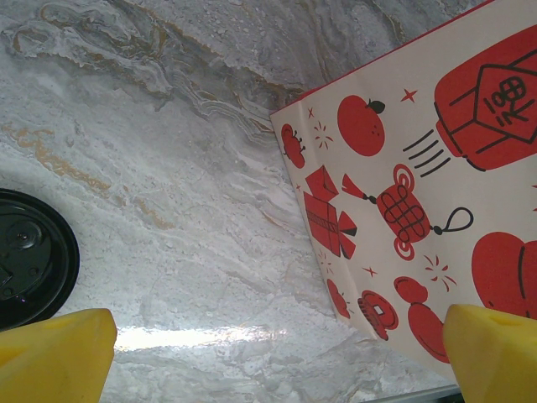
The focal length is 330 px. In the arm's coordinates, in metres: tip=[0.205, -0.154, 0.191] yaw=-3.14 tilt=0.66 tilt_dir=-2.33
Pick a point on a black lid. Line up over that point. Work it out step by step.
Black lid: at (39, 258)
Where the gripper would land: (165, 250)
Error right in the image ≈ -0.080 m
Error up in the image ≈ 0.001 m
Image right, in the arm's axes = (cos(yaw), sin(yaw)) = (cos(-3.14), sin(-3.14)) = (-1.000, -0.002)
Image up, in the arm's axes = (-sin(yaw), cos(yaw)) = (0.002, -1.000)
Move = error right · image right + error up · image up = -0.080 · (-1.000, -0.002) + 0.001 · (0.002, -1.000) = (0.080, -0.001) m
New position = tip + move = (0.205, -0.154) + (0.080, -0.001) = (0.285, -0.155) m
Length of the move = √(0.080² + (-0.001)²) = 0.080 m
Already lined up (within 0.02 m)? 0.080 ≥ 0.02, so no
